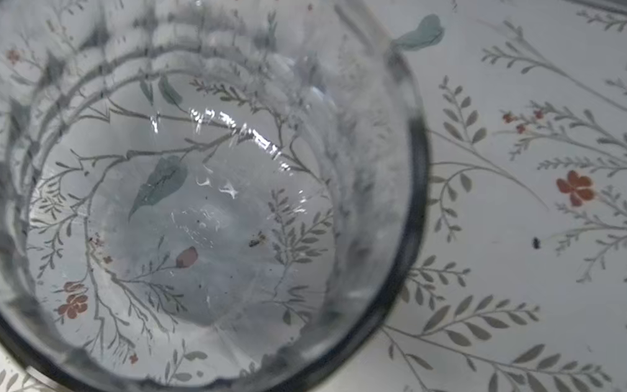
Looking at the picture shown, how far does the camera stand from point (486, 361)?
19.3cm

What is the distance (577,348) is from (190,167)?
175mm

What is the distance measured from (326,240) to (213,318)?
0.058 meters

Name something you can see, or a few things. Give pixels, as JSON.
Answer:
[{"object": "smoky grey ribbed glass pitcher", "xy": [179, 177]}]

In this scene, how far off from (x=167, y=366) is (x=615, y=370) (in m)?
0.183

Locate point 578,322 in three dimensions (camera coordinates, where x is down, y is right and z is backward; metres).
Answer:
(0.051, 0.105, -0.209)

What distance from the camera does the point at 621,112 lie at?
23.9 centimetres

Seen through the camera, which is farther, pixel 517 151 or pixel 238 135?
pixel 517 151

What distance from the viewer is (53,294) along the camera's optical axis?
0.486ft

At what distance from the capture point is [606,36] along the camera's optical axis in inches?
9.77

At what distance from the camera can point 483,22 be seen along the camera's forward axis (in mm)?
233

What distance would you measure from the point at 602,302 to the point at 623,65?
4.01 inches

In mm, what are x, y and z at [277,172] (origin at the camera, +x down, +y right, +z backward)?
(-9, -17, -188)

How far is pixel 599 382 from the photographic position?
0.671 feet

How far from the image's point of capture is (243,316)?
16.9 cm

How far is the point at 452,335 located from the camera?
7.56 inches

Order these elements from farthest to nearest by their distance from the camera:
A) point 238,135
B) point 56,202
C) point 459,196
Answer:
point 459,196
point 238,135
point 56,202

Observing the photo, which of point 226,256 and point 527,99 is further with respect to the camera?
point 527,99
